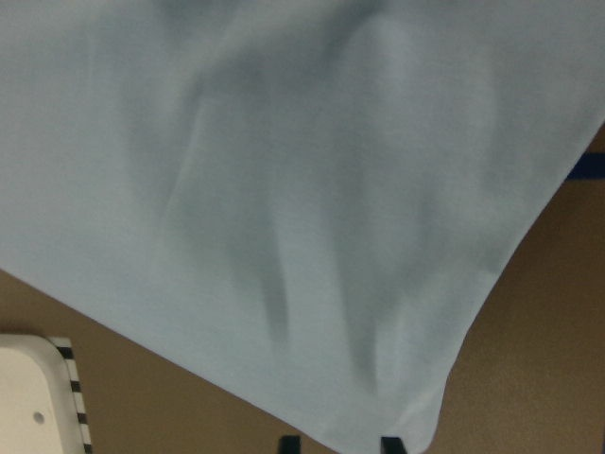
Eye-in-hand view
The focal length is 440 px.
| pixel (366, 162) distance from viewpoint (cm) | 17.8 |
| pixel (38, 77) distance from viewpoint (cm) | 19.8 |
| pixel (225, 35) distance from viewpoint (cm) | 17.8 |
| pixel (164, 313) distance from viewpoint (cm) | 20.9 |
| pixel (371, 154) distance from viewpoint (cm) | 17.7 |
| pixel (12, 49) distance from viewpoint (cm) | 19.8 |
